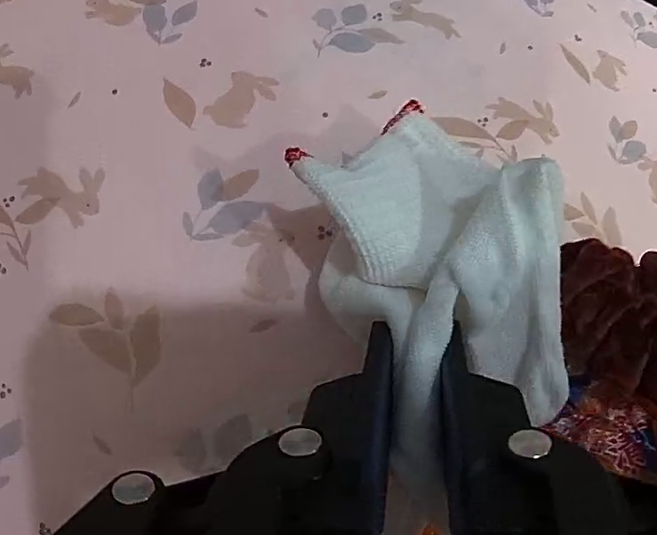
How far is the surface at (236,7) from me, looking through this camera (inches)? 7.4 inches, roughly.
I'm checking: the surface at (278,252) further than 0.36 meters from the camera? no
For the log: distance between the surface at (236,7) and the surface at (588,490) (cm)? It comes to 19.0 centimeters.
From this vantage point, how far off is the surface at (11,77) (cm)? 16.4 centimeters or so.
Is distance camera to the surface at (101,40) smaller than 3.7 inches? no
